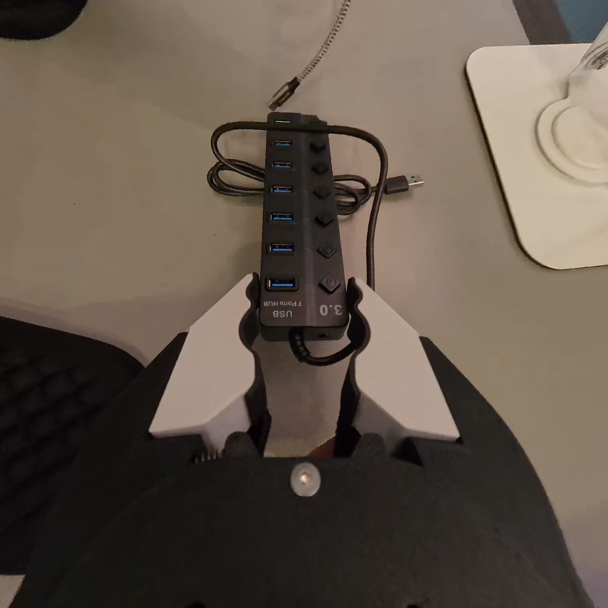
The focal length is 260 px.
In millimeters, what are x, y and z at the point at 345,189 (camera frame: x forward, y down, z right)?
(203, -91, 33)

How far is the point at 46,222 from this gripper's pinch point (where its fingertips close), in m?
0.206

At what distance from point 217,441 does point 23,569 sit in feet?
0.583

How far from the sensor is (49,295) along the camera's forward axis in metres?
0.183

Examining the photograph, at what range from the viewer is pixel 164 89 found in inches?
8.84

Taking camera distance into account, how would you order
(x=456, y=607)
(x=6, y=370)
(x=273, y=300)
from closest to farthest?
(x=456, y=607)
(x=273, y=300)
(x=6, y=370)

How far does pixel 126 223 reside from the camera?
0.198 m

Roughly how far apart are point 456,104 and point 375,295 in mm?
244

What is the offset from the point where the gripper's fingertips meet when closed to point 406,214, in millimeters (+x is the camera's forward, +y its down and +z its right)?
(58, -59, 84)

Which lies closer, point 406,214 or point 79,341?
point 79,341

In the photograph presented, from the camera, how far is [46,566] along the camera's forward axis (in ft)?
0.138

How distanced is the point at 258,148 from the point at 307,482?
0.240m

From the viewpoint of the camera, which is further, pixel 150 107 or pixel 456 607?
pixel 150 107

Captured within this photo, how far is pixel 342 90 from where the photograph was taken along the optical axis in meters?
0.234

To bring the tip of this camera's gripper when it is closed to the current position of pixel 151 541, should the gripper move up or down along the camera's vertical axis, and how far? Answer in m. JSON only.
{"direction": "down", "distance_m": 0.054}

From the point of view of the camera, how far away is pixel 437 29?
0.254m

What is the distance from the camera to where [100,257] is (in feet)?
0.626

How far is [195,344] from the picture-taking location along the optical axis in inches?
3.40

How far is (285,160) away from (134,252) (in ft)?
0.430

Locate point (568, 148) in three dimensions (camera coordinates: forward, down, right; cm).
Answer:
(21.8, -13.2, 22.6)

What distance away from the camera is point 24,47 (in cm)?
22.5

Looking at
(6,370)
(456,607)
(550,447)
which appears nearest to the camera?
(456,607)

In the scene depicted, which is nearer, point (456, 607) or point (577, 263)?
point (456, 607)

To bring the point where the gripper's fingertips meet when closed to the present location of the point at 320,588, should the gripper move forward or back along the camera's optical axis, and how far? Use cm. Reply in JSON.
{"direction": "back", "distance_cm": 11.5}

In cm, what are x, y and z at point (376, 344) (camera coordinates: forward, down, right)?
(8.7, 1.4, 2.5)

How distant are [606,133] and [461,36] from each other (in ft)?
0.533

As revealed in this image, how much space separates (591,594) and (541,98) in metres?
0.382
